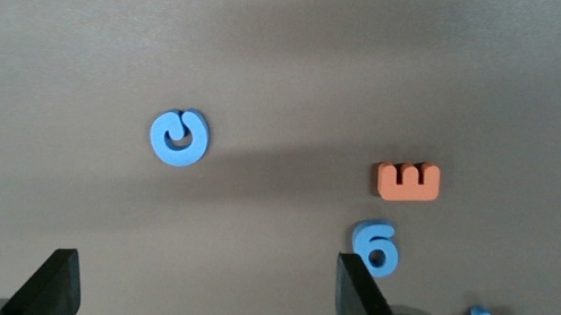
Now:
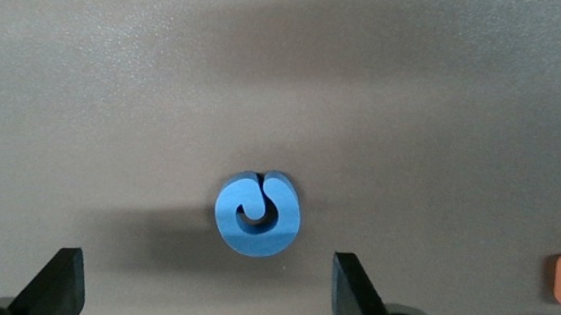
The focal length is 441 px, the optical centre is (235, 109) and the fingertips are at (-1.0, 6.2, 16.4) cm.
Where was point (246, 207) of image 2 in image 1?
[171, 132]
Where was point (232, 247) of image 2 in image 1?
[162, 159]
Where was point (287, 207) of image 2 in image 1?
[198, 132]
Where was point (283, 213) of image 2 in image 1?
[196, 136]
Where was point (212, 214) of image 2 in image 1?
[148, 137]
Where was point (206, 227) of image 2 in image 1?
[144, 146]
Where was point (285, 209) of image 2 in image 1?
[196, 133]
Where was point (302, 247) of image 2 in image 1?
[210, 160]
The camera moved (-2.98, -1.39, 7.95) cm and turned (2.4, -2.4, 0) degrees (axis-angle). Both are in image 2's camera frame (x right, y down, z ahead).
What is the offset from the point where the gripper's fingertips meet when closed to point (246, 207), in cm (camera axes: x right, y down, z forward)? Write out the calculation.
Same point in image 1: (171, 132)
Lens distortion: small
With the camera's turn undone = (171, 132) rotated by (-2.4, 2.4, 0) degrees = (190, 150)
Disparity in y = 150 - 207 = -57 px
Pixels from centre = 150 - 109 = 41 px
Depth = (focal length × move down - pixels from centre × move ahead) / disparity = (441 × (-1.39) - 41 × 7.95) / (-57) = (-612.99 - 325.95) / (-57) = -938.94 / (-57) = 16.5 cm
Right of the camera = (x - centre x) × depth / focal length = (246 - 235) × 16.5 / 441 = 0.4 cm
Down from the camera = (y - centre y) × depth / focal length = (207 - 109) × 16.5 / 441 = 3.7 cm
Offset = (right, down, depth) - fingertips = (0.4, 3.7, 16.5) - (-1.0, 6.2, 16.4) = (1.4, -2.5, 0.1) cm
Between the fingers? no
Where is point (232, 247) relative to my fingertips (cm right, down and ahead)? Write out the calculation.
Same point in image 1: (162, 159)
Lens distortion: small
With the camera's turn undone = (162, 159) rotated by (-2.4, 2.4, 0) degrees = (181, 177)
Disparity in y = 177 - 247 = -70 px
Pixels from centre = 177 - 109 = 68 px
Depth = (focal length × move down - pixels from centre × move ahead) / disparity = (441 × (-1.39) - 68 × 7.95) / (-70) = (-612.99 - 540.6) / (-70) = -1153.59 / (-70) = 16.5 cm
Right of the camera = (x - centre x) × depth / focal length = (232 - 235) × 16.5 / 441 = -0.1 cm
Down from the camera = (y - centre y) × depth / focal length = (247 - 109) × 16.5 / 441 = 5.2 cm
Offset = (right, down, depth) - fingertips = (-0.1, 5.2, 16.5) - (-1.0, 6.2, 16.4) = (0.9, -1.0, 0.1) cm
Between the fingers? maybe
